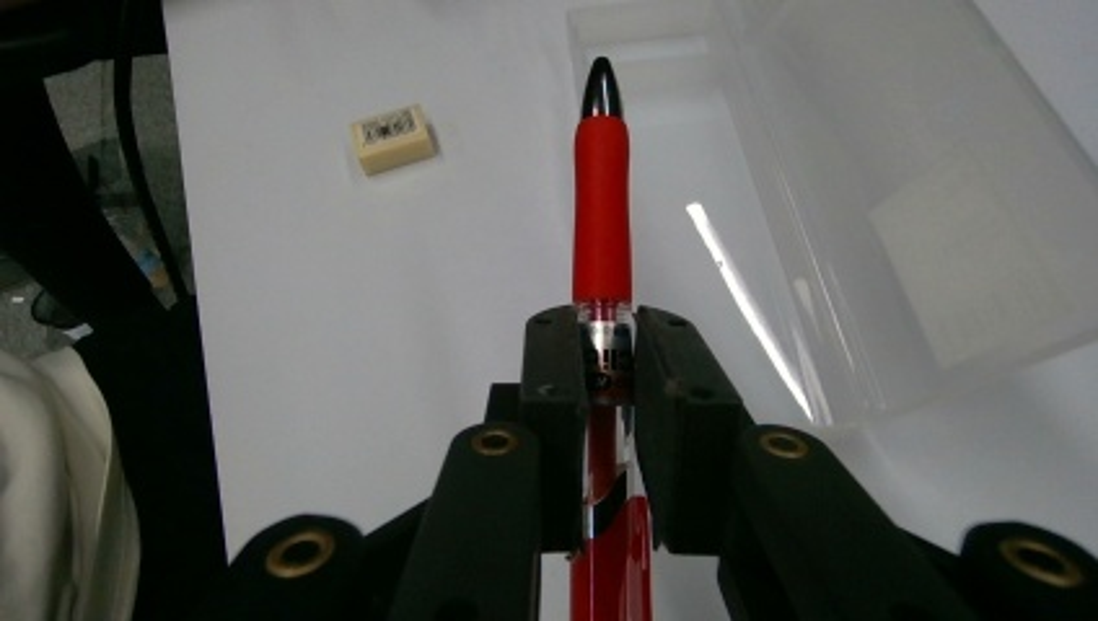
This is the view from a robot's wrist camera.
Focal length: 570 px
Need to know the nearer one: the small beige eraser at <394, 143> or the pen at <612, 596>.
Looks like the pen.
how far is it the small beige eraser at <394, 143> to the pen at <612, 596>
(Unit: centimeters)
21.0 cm
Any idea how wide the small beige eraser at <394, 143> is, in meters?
roughly 0.031 m
